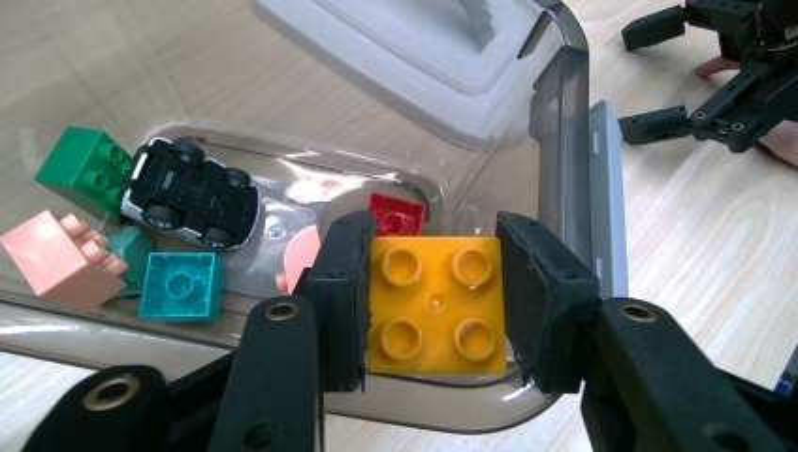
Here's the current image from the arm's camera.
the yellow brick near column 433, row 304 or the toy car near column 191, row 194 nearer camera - The yellow brick
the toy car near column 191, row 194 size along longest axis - 66 millimetres
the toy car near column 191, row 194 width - 42 millimetres
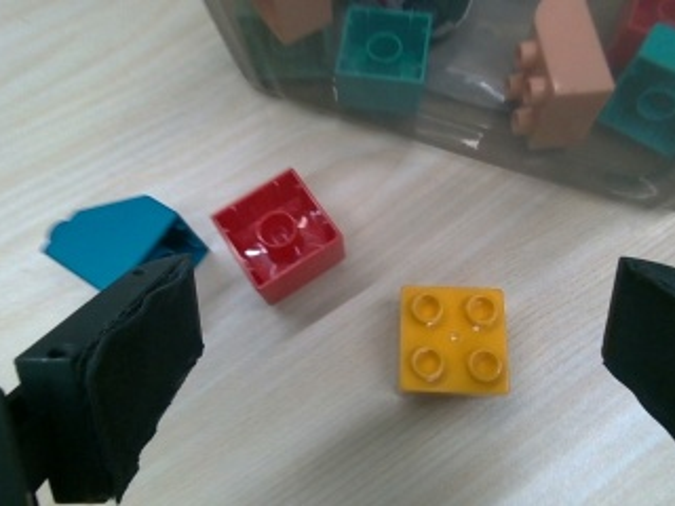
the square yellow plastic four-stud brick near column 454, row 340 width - 32 millimetres
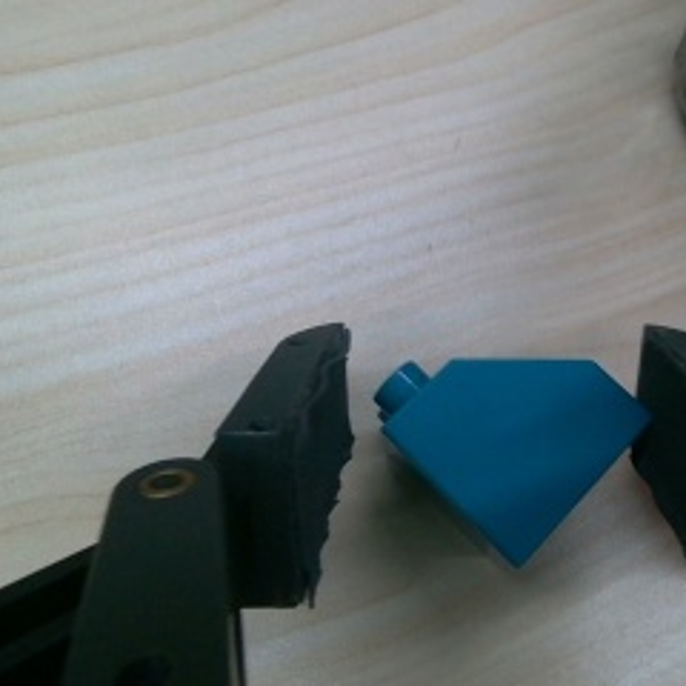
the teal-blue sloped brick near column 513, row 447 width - 24 millimetres
